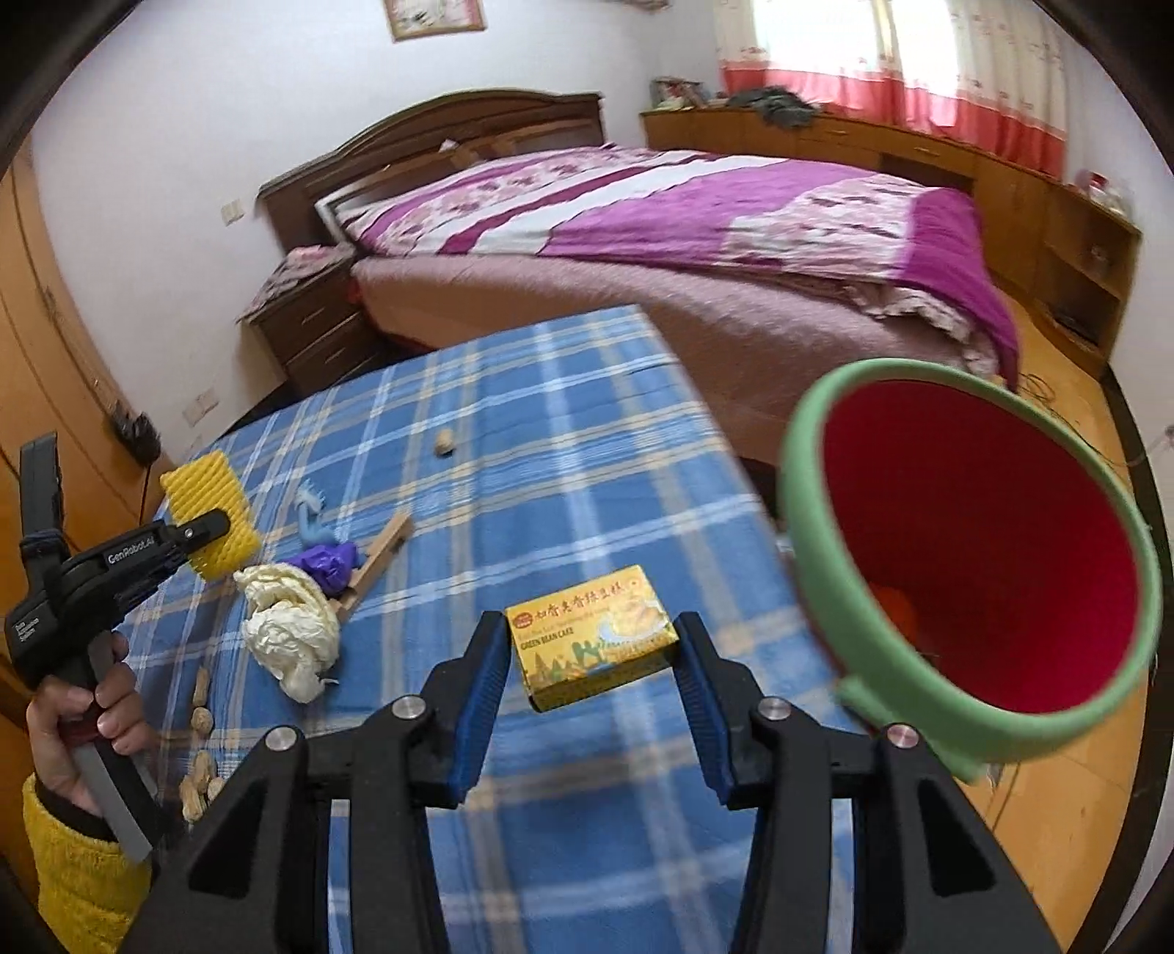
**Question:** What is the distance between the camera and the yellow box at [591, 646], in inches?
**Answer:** About 4.3 inches

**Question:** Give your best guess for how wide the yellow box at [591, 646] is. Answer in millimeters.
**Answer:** About 40 millimeters

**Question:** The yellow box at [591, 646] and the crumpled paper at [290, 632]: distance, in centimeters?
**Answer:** About 14.4 centimeters

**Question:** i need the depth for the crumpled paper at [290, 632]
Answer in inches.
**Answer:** About 6.4 inches

